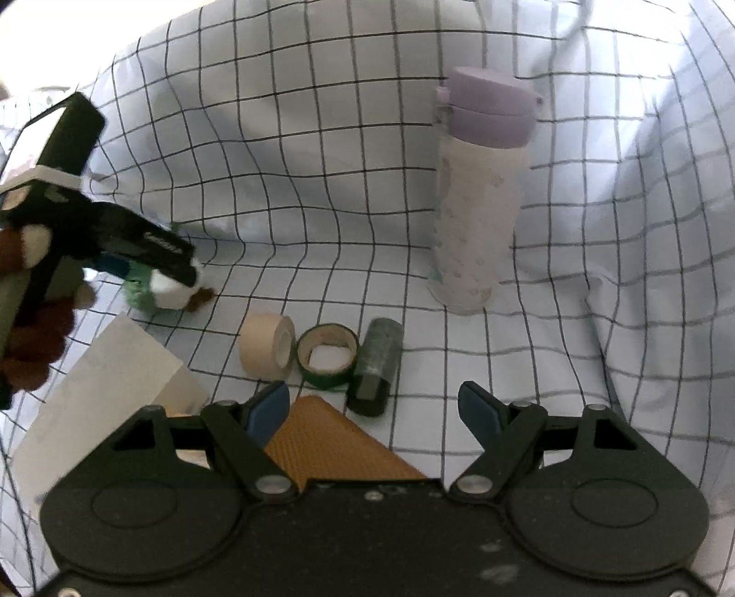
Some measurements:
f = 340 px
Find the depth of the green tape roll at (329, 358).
About 253 millimeters from the camera.
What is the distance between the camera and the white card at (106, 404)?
About 166 millimeters from the camera.
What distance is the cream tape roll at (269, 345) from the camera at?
It's roughly 219 millimeters from the lens.
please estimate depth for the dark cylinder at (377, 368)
It's about 226 millimeters away.
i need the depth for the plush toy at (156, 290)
About 209 millimeters from the camera.
